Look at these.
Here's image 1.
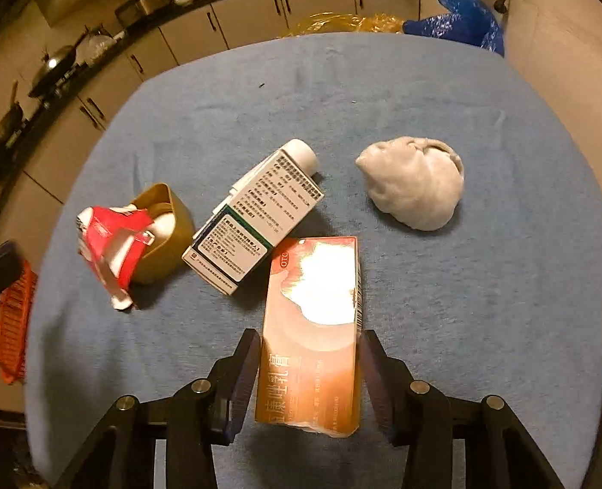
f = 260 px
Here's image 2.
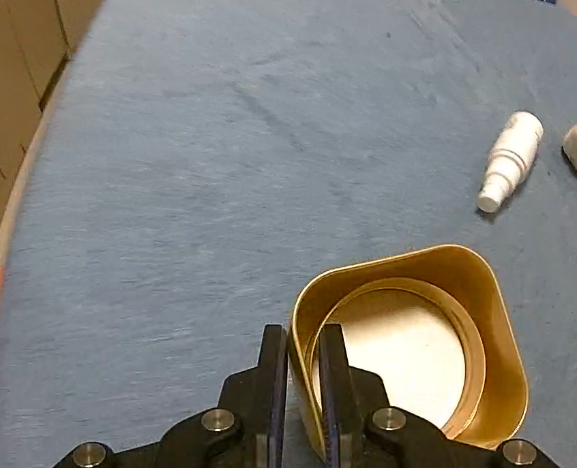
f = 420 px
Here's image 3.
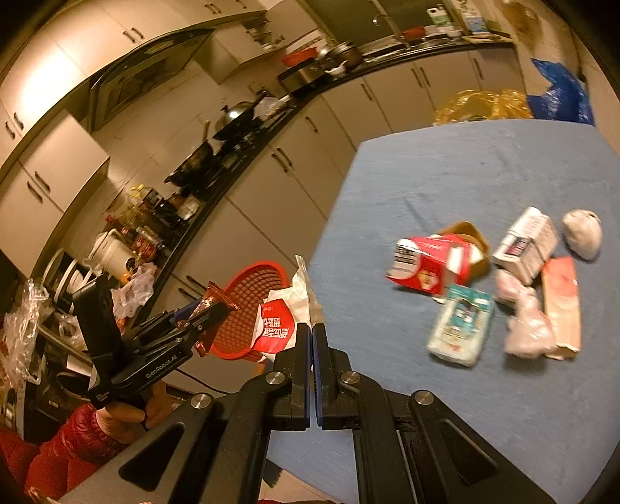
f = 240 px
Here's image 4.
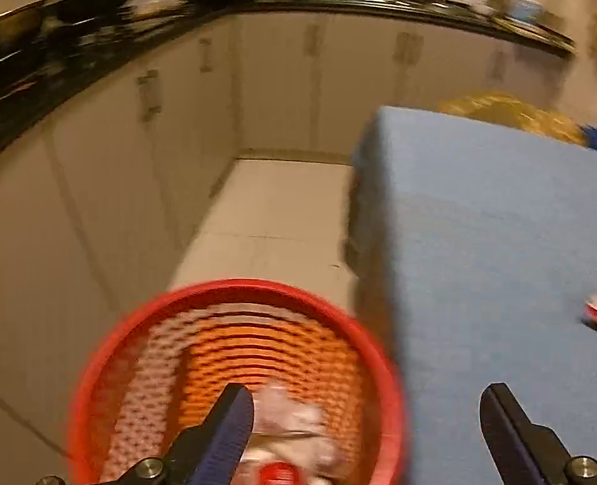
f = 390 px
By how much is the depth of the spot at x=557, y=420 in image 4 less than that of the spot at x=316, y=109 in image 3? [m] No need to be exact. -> 1.16
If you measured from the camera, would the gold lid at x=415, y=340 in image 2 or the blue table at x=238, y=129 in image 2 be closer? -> gold lid
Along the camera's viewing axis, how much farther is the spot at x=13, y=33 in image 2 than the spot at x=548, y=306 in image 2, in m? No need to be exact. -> 0.84
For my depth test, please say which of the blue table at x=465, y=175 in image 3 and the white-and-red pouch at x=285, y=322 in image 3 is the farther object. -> blue table
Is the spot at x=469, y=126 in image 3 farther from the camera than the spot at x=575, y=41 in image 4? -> no
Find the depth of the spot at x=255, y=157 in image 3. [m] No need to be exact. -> 1.03
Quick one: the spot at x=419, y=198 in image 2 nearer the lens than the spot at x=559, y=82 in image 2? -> yes
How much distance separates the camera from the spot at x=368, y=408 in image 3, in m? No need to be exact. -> 0.06
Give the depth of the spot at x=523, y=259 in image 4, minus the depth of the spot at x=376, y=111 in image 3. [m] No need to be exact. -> -1.04
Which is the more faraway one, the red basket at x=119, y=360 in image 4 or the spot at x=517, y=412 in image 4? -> red basket at x=119, y=360 in image 4
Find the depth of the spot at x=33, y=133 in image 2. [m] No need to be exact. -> 1.28
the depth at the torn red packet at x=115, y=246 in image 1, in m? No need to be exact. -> 0.15
